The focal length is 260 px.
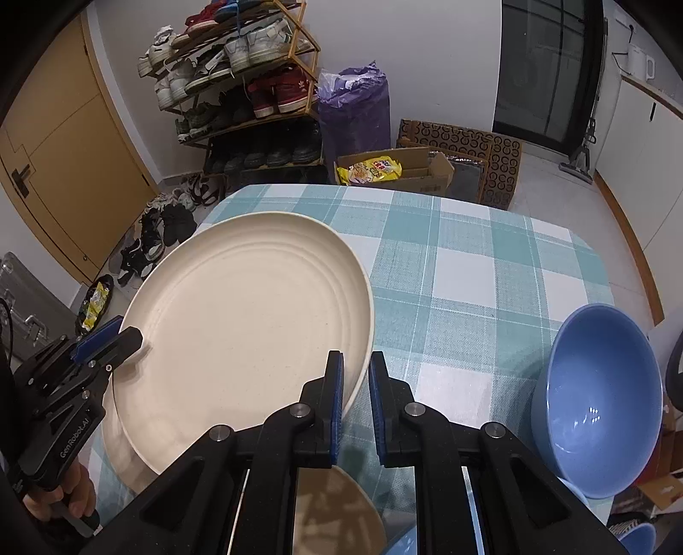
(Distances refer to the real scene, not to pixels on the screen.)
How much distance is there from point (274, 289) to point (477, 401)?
0.206 metres

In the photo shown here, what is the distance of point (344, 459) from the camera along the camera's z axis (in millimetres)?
203

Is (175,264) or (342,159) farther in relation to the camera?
(342,159)

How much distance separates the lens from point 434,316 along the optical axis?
27.0cm

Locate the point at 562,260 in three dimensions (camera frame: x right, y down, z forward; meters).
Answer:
(0.301, -0.051, 0.288)

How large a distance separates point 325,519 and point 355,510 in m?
0.032

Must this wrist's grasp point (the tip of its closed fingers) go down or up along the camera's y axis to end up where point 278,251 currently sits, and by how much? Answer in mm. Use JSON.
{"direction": "up", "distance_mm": 69}

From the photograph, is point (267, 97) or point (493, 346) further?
point (267, 97)

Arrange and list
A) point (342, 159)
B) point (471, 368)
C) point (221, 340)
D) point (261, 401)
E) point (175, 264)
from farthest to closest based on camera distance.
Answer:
point (342, 159) → point (471, 368) → point (175, 264) → point (221, 340) → point (261, 401)

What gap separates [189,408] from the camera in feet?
0.461

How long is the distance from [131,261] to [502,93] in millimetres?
2253

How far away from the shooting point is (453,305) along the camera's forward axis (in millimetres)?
275

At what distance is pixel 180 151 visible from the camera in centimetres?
124.6

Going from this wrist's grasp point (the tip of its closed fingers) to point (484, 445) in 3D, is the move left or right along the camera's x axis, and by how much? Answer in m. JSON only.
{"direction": "right", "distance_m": 0.037}

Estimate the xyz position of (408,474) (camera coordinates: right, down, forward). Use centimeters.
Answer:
(4.8, 15.9, 18.9)

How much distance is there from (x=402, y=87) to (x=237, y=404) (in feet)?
3.487

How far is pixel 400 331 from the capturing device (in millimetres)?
266

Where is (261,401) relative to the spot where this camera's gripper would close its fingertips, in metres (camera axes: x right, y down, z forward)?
(-0.056, 0.027, 0.011)

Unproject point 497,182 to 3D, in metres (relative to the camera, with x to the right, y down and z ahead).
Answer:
(0.570, -0.449, 0.864)

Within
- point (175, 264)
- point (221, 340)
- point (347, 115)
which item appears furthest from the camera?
point (347, 115)

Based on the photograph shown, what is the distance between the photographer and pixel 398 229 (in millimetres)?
344

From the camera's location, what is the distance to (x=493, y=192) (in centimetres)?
90.1

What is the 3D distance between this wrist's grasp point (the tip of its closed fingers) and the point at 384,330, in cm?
14.3

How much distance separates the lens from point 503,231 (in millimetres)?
325

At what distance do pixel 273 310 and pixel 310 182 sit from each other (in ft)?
3.208

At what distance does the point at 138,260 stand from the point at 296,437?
4.575 ft
